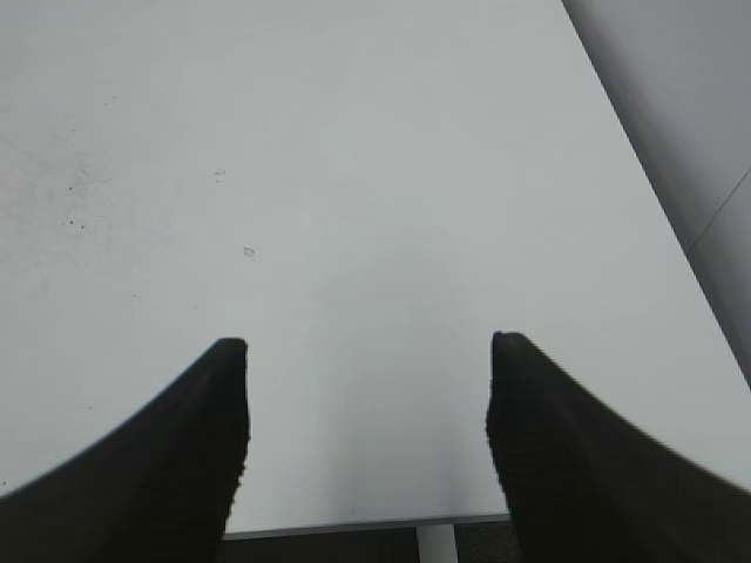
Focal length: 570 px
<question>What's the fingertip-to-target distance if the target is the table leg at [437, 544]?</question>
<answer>The gap is 255 millimeters.</answer>
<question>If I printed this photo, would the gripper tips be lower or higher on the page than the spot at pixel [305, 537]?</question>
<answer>In the photo, the gripper tips appear higher than the spot at pixel [305, 537].</answer>
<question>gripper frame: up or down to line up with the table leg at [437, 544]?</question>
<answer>The gripper should go down.</answer>
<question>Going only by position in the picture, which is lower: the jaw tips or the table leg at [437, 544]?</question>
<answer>The table leg at [437, 544] is lower in the picture.</answer>
